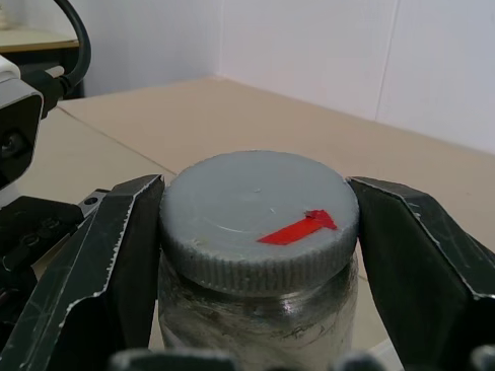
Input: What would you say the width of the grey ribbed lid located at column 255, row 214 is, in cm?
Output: about 4.1 centimeters
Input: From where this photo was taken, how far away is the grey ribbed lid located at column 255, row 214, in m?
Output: about 0.085 meters
